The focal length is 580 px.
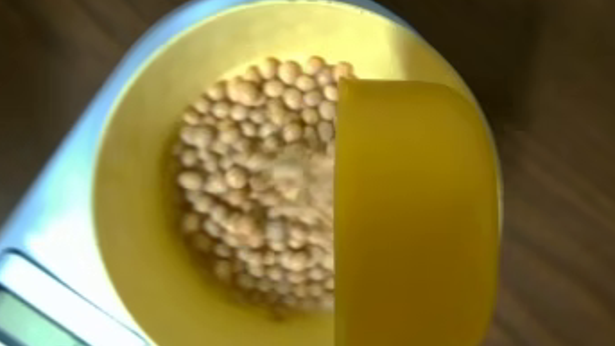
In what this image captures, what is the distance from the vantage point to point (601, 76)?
0.248 m

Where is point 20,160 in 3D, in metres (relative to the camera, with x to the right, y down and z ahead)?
(-0.120, -0.005, 0.249)

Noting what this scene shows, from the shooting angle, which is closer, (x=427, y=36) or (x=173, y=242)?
(x=173, y=242)

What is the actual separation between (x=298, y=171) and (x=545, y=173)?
0.389 ft

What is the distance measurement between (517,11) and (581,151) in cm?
6.6

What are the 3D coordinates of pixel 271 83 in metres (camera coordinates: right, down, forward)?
(-0.012, -0.030, 0.199)

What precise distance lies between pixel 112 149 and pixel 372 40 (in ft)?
0.269

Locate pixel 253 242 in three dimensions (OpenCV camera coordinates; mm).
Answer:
(-19, 25, 204)

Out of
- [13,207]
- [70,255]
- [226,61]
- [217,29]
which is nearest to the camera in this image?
[217,29]

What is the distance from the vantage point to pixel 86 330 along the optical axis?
0.236 meters

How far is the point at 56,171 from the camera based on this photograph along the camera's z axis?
22.8 cm

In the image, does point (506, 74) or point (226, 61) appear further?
point (506, 74)

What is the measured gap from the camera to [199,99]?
0.649ft

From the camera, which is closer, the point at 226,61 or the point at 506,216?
the point at 226,61

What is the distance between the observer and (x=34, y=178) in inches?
9.82

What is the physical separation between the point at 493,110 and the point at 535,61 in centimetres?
2.6

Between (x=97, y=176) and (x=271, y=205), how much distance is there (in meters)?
0.060

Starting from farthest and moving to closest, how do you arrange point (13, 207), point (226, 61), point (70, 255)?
1. point (13, 207)
2. point (70, 255)
3. point (226, 61)

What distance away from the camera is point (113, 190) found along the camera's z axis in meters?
0.173

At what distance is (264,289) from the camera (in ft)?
0.682

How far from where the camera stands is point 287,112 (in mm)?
201

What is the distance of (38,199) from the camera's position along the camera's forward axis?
0.229 meters

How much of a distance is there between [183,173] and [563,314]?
18.3 centimetres
